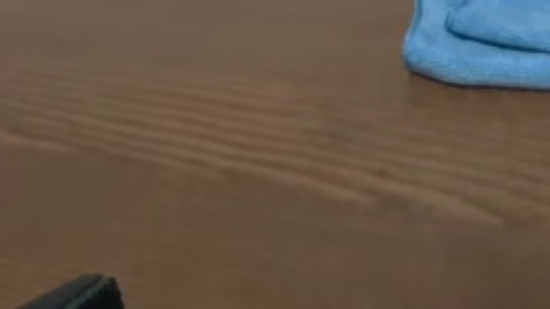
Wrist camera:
1. Tell me which of the point at 457,195 and the point at 453,66 sits nearer to the lens.
Options: the point at 457,195 | the point at 453,66
the point at 457,195
2. The point at 104,303 and the point at 85,136: which one is nearer to the camera?
Options: the point at 85,136 | the point at 104,303
the point at 104,303
3. Is the point at 20,102 or the point at 527,106 the nearer one?
Options: the point at 20,102 | the point at 527,106
the point at 527,106
4. Distance from camera to the point at 489,73: does it exceed 9in?
Options: Yes | No
Yes
5. Give the 3D distance separating the point at 457,195 and the point at 527,106.
Options: 3in | 2in | 1in | 6in
3in
6. what is distance between the point at 85,136 and the point at 453,66
Options: 8in | 4in
8in
